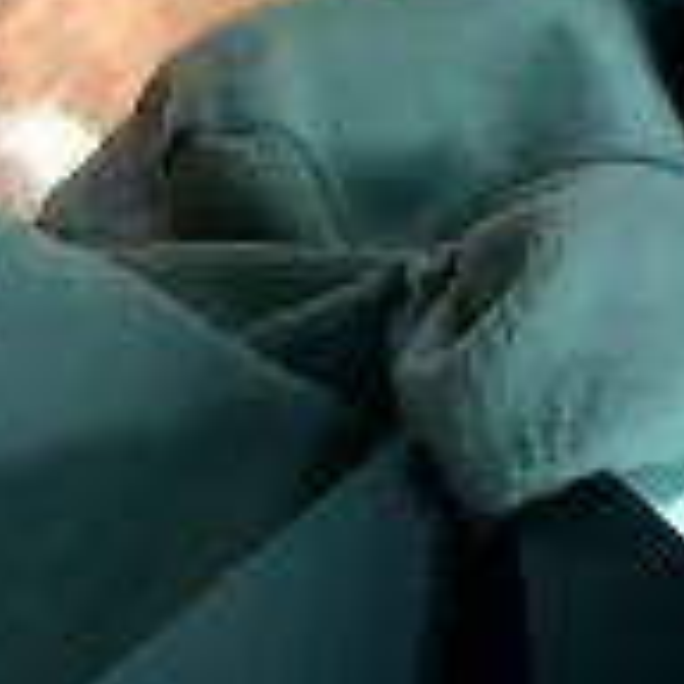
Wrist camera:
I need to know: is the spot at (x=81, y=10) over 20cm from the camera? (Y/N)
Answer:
Y
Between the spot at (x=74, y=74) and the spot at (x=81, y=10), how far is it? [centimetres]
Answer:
around 1.1cm
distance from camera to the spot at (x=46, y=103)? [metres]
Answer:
around 0.286m
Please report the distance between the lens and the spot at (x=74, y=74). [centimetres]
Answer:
around 28.6cm
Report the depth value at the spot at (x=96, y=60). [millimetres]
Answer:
around 287mm
